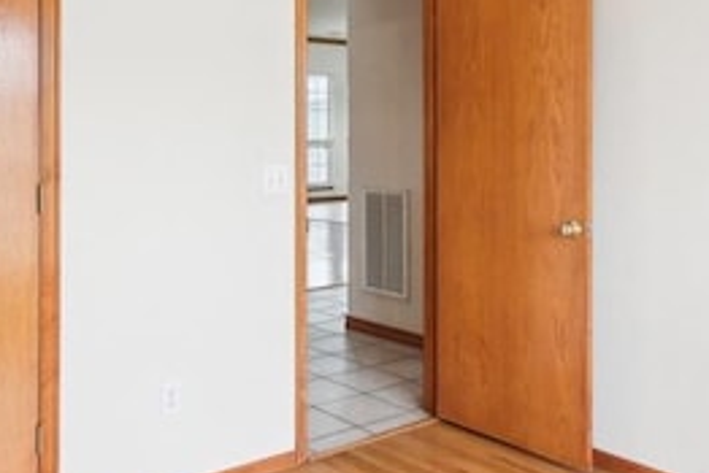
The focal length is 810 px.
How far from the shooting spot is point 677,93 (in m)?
2.95

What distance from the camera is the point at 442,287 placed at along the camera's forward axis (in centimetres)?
371

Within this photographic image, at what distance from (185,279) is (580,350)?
4.90 ft

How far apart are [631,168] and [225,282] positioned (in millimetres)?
1581

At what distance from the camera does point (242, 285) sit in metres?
3.03

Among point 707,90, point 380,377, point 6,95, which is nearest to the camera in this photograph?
point 6,95

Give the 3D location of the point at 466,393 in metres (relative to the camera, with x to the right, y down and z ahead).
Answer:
(0.47, 0.65, 3.63)

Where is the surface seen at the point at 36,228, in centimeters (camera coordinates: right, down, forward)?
(-99, -3, 248)

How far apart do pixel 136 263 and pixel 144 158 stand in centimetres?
36

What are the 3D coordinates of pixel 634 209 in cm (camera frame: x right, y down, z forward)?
(105, -12, 313)

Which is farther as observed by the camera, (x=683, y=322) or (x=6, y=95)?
(x=683, y=322)

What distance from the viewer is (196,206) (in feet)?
9.39

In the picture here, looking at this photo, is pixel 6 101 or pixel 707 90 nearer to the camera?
pixel 6 101

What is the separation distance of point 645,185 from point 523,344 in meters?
0.80

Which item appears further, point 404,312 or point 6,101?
point 404,312

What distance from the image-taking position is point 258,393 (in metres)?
3.13

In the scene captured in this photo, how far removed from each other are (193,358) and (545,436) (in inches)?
55.8

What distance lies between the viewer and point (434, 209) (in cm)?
370

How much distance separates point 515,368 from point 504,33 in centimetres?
136

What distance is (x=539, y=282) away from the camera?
10.8 ft

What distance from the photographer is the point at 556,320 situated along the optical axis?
10.6 ft

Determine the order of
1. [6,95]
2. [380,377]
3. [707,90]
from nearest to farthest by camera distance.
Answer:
[6,95]
[707,90]
[380,377]

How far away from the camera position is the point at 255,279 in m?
3.07
